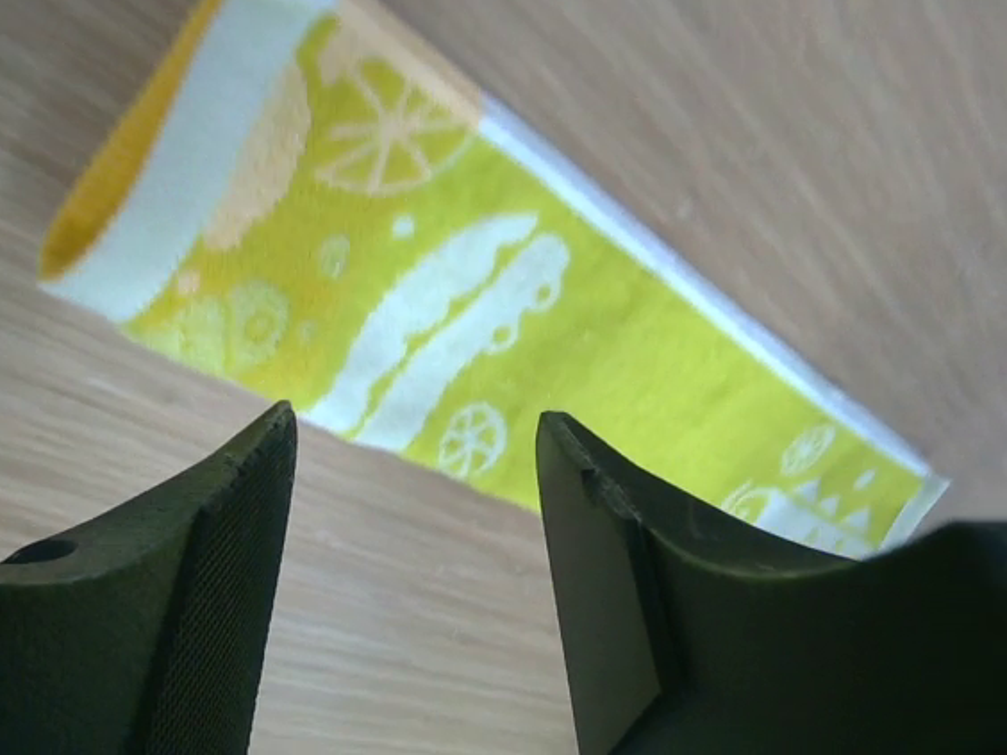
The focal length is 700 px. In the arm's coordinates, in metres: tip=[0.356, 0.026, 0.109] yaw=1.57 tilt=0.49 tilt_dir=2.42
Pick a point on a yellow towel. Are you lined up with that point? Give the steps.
Yellow towel: pixel (315, 218)
Going straight down, the gripper lands at: (330, 259)
Offset right in the image ≈ -0.004 m
Offset up in the image ≈ 0.015 m
Image right, in the arm's axes = (cos(yaw), sin(yaw)) = (cos(1.57), sin(1.57)) = (0.001, 1.000)
Image up, in the arm's axes = (-sin(yaw), cos(yaw)) = (-1.000, 0.001)
Move = offset right * image right + offset up * image up = -0.004 * (0.001, 1.000) + 0.015 * (-1.000, 0.001) = (-0.015, -0.004) m
Goal = tip + move = (0.356, 0.026) + (-0.015, -0.004) = (0.341, 0.022) m
Length of the move = sqrt((-0.015)^2 + (-0.004)^2) = 0.016 m
Lined up (within 0.02 m)? 0.016 < 0.02, so yes
